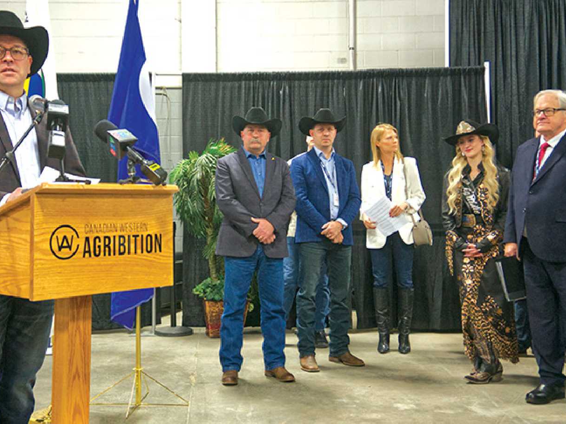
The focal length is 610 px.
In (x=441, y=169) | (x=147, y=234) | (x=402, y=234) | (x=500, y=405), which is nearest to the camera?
(x=147, y=234)

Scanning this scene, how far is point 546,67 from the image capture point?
19.5 feet

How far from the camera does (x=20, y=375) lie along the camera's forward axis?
198 centimetres

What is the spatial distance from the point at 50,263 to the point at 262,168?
246 centimetres

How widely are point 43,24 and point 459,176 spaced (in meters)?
2.79

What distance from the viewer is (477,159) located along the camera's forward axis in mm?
3911

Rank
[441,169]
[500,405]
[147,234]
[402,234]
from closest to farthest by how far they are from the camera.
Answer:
[147,234], [500,405], [402,234], [441,169]

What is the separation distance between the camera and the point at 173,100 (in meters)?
6.41

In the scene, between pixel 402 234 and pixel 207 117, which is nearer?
pixel 402 234

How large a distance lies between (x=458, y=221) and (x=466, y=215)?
60 millimetres

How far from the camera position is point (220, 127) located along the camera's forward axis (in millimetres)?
5876

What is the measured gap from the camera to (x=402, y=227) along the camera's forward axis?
474 cm

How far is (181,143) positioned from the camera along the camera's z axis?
21.5 feet

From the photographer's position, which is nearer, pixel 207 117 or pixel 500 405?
pixel 500 405

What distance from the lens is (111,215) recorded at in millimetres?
1613

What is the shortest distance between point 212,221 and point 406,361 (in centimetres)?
208

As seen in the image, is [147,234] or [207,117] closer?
[147,234]

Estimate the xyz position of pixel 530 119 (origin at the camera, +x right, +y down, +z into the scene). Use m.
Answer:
(2.33, -0.87, 5.82)

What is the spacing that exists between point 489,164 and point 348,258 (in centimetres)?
109

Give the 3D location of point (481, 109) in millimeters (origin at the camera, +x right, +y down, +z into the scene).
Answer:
(1843, -949, 5719)

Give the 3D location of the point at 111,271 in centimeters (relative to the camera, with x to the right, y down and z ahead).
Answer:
(-45, 16, 160)

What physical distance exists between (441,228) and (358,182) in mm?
866

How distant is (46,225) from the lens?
57.9 inches
